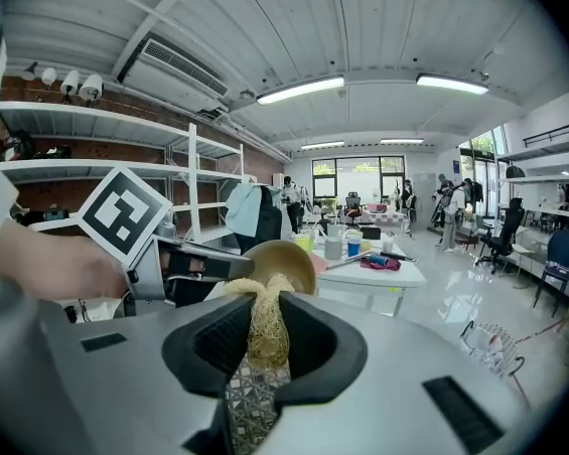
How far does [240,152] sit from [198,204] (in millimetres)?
1186

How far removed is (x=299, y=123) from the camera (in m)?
3.239

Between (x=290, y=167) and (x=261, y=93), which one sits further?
(x=290, y=167)

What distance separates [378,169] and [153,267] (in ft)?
19.412

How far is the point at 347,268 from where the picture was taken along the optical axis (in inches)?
24.55

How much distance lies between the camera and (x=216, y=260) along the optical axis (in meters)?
0.148

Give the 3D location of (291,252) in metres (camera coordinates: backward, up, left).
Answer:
(-0.200, -0.033, -0.009)

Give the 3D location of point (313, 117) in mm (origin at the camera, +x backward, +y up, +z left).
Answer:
(-2941, 2477, -712)

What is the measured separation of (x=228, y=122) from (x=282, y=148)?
271.1 cm

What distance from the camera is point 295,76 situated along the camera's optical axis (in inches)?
64.86

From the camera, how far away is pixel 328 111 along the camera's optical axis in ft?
8.750

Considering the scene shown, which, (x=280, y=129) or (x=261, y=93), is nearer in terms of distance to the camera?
(x=261, y=93)

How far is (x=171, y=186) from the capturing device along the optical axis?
174.0 cm

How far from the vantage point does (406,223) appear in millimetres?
2071

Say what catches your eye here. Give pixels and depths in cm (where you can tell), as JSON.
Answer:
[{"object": "scrubber", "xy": [266, 325]}, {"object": "bowl", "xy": [286, 263], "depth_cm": 20.6}]

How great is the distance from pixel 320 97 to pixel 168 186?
9.694 ft

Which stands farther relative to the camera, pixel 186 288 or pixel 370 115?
pixel 370 115

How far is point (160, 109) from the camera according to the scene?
1375mm
